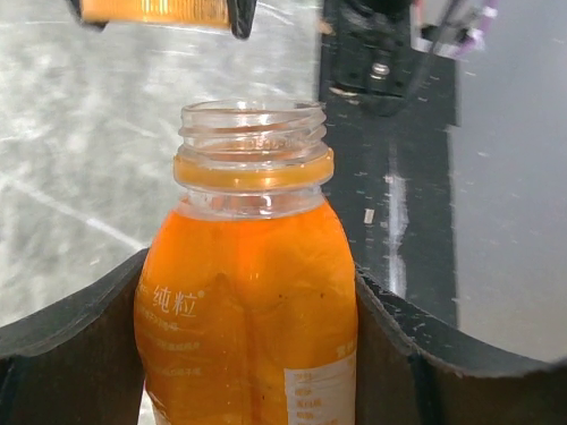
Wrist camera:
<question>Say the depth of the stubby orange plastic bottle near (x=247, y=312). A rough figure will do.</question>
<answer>10 cm</answer>
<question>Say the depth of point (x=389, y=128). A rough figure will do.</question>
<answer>37 cm</answer>
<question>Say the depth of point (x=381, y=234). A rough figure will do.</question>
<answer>34 cm</answer>
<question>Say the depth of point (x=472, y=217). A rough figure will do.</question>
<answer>36 cm</answer>
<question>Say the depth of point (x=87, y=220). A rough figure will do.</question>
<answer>30 cm</answer>
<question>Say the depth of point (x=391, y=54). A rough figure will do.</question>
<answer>38 cm</answer>
